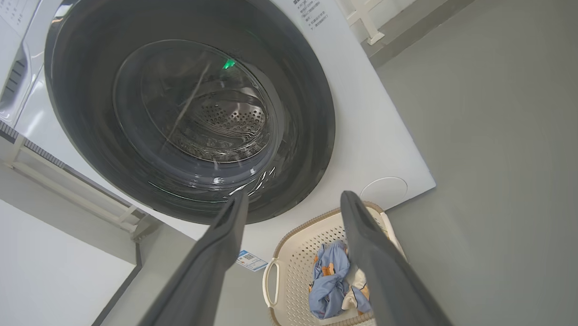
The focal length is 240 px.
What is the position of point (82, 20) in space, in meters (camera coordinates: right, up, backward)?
(-0.272, 0.188, -0.306)

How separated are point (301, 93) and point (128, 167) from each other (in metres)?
0.389

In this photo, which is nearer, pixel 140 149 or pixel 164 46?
pixel 164 46

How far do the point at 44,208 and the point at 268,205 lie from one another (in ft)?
5.642

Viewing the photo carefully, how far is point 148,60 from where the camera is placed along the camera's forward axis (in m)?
0.381

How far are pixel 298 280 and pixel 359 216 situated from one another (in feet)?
1.861

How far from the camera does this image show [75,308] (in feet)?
4.714

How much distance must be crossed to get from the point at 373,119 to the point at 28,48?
0.595 meters

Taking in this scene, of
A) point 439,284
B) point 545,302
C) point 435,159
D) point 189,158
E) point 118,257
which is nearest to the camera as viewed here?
point 545,302

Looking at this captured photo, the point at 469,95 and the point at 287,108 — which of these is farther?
the point at 469,95

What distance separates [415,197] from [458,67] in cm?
52.8

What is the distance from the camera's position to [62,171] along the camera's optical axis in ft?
5.232

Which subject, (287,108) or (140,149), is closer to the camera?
(287,108)

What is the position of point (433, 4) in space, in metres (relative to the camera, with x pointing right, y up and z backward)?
(0.639, 0.703, -1.061)

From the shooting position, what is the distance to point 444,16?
103.0 centimetres

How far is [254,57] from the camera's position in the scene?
13.80 inches

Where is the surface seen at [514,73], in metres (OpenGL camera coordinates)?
(0.617, 0.247, -0.635)

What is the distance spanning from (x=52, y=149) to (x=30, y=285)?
1.565 m

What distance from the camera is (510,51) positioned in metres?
0.693

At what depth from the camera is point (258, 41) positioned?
1.077 feet

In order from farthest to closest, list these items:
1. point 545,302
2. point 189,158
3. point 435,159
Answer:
point 435,159 → point 189,158 → point 545,302

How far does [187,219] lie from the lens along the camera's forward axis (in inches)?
21.71

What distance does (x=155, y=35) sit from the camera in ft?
1.114
